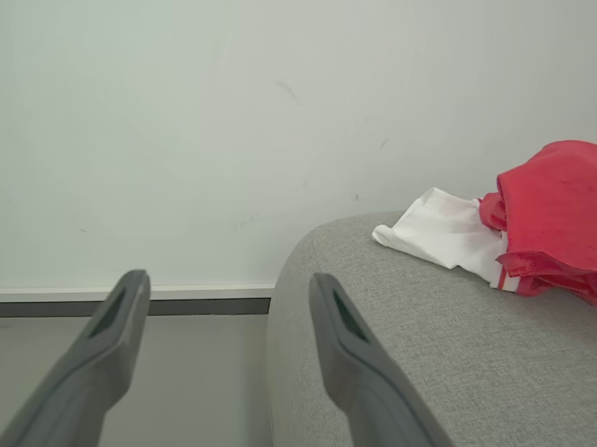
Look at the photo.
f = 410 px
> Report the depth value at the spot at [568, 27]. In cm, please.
65.6 centimetres
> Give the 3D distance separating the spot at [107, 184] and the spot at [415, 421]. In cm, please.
68.1 centimetres
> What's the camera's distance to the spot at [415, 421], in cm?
7.1 centimetres
